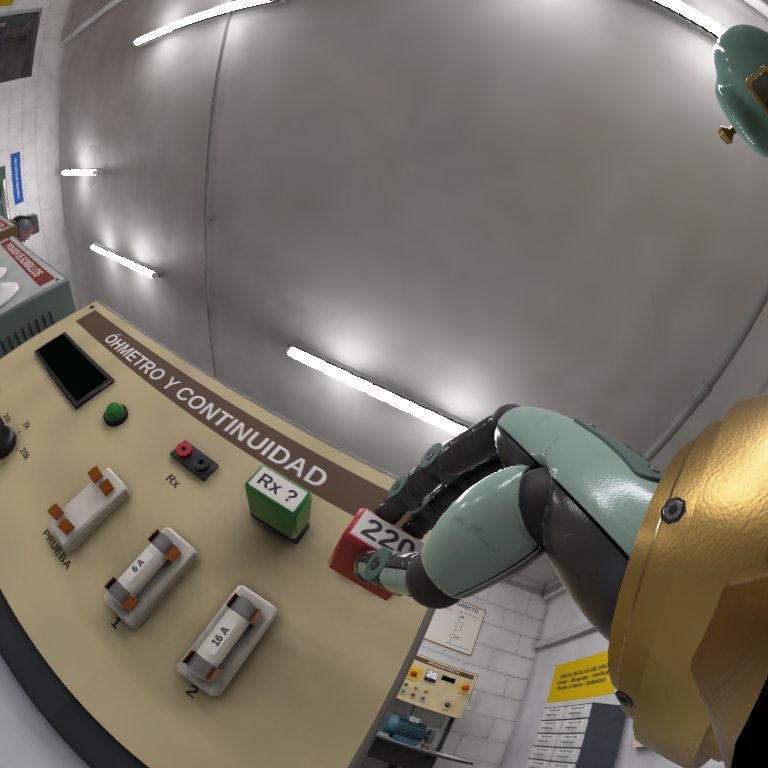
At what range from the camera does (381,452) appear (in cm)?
250.4

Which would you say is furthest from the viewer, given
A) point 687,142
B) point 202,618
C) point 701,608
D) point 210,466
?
point 687,142

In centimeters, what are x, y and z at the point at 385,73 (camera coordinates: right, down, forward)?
(0.7, -143.0, 114.5)

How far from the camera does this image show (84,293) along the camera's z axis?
11.831ft

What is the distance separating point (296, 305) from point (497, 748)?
11.720 ft

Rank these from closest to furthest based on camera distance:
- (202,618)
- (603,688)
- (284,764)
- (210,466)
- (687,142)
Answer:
(284,764) → (202,618) → (210,466) → (687,142) → (603,688)

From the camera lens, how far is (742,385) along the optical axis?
112.3cm

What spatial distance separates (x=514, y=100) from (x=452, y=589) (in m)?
1.642

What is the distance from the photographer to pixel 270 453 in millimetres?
247

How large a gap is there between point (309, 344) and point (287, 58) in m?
1.791

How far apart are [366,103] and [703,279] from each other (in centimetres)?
175.9

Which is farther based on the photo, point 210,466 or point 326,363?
point 326,363

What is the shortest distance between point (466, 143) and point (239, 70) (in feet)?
4.783

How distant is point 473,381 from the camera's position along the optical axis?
186.7cm

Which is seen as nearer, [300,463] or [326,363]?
[300,463]

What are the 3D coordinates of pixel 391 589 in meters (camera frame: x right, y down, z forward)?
(0.002, 0.067, 0.100)

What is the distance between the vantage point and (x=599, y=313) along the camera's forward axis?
1.372m

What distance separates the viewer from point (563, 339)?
1.520m

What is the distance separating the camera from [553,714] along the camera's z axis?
1116mm

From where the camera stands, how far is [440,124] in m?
1.214

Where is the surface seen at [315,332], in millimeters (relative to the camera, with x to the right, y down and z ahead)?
(-434, -327, 2154)

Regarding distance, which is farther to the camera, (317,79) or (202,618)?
(317,79)

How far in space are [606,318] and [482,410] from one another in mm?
872
